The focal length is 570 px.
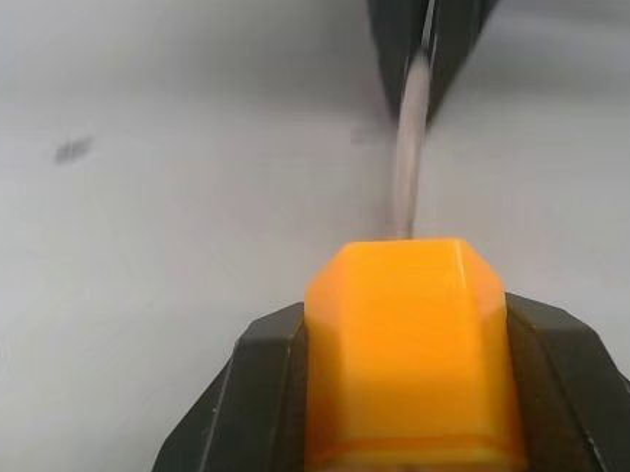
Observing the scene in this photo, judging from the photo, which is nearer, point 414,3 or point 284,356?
point 284,356

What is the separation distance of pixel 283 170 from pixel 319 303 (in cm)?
3.8

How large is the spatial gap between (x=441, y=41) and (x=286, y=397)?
74 mm

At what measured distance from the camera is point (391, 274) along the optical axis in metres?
0.084

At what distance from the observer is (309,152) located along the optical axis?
4.63 inches

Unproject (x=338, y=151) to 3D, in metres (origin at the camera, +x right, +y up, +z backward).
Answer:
(0.005, 0.017, -0.117)

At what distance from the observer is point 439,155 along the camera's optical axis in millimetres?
116

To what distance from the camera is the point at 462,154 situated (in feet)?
0.378

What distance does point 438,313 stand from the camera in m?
0.079

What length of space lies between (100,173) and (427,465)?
0.090m

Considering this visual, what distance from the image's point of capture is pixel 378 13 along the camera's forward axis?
0.363ft

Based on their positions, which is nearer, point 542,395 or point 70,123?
point 542,395

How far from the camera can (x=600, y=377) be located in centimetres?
6.5

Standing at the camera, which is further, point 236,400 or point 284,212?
point 284,212

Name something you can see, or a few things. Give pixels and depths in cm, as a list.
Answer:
- orange block (412,359): 7.5 cm

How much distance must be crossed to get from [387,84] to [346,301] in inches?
2.06

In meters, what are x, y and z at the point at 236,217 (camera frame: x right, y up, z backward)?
(-0.015, 0.003, -0.113)

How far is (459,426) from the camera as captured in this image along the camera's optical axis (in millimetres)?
69
